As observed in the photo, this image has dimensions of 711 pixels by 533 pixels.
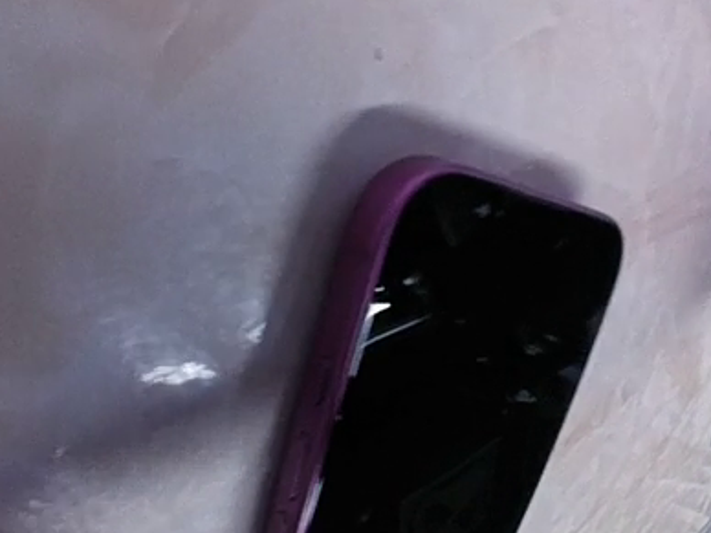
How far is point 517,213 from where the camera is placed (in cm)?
10.7

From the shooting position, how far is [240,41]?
72mm

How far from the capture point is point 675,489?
0.281 meters

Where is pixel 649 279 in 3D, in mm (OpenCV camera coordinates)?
(83, 3, 171)

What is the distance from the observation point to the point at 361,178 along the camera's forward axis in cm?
9.1

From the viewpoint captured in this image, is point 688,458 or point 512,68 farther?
point 688,458

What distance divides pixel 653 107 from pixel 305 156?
0.102 metres

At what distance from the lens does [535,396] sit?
0.125 m

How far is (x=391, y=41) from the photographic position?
0.087 meters

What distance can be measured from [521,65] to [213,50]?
0.190 ft

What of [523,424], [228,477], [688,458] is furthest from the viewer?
[688,458]

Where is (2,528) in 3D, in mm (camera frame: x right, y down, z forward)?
(-45, 32, 68)

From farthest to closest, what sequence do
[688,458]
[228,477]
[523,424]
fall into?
[688,458], [523,424], [228,477]

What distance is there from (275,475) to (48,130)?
2.44 inches

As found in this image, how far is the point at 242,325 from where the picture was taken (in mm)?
85

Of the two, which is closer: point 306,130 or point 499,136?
point 306,130

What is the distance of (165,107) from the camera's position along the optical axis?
2.71 inches

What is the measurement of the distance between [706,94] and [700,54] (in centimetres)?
1.4

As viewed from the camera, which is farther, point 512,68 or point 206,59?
point 512,68

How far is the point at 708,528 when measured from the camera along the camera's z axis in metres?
0.409

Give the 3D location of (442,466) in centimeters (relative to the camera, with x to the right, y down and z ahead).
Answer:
(1.6, 3.6, 11.2)

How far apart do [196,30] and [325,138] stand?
0.023 metres
